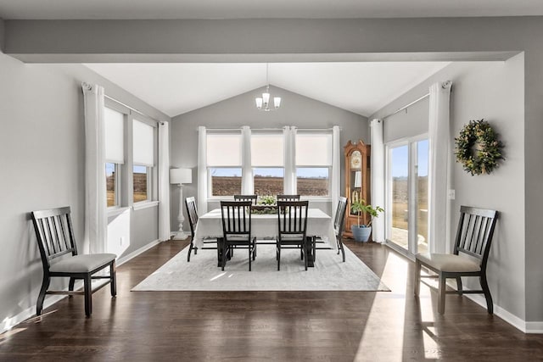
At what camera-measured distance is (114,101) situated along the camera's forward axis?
4.66 meters

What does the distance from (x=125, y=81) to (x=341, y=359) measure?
4464 millimetres

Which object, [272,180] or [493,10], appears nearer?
[493,10]

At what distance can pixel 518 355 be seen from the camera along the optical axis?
2332 millimetres

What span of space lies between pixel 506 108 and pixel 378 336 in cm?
233

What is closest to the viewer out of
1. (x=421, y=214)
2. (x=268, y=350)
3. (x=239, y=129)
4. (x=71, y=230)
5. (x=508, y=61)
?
(x=268, y=350)

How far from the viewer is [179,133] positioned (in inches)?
274

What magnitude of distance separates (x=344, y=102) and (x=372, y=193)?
1908 millimetres

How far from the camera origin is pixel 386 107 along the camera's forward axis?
5957 mm

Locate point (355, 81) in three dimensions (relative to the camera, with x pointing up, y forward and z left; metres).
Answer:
(1.64, 5.30, -1.39)

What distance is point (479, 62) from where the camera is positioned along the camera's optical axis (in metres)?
3.08

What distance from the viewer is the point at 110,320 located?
2896mm

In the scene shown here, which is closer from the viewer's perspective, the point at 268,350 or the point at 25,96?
the point at 268,350

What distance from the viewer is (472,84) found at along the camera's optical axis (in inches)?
135

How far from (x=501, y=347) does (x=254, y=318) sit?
1.96 m

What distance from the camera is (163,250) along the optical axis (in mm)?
5629

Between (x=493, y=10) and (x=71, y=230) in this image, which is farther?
(x=71, y=230)

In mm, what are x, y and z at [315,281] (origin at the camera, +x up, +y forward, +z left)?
(-1223, 3900, -529)

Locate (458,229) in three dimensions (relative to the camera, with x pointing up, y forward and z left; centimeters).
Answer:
(-51, 339, -197)

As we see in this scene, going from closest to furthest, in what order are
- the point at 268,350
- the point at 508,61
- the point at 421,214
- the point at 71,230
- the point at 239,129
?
the point at 268,350 < the point at 508,61 < the point at 71,230 < the point at 421,214 < the point at 239,129

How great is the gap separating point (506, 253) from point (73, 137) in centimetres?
460

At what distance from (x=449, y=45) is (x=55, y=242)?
4080 mm

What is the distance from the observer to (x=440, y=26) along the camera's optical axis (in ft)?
9.00
